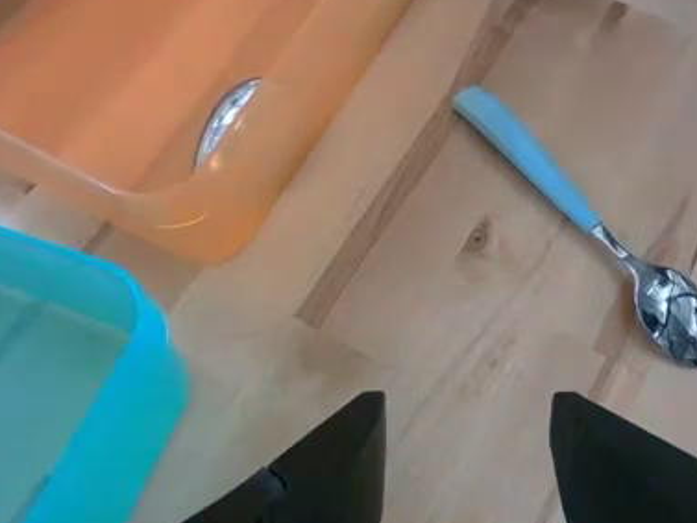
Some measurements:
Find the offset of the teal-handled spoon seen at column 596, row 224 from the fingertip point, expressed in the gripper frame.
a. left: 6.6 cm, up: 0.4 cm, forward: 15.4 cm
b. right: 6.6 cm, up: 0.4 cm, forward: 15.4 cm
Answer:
b. right: 6.6 cm, up: 0.4 cm, forward: 15.4 cm
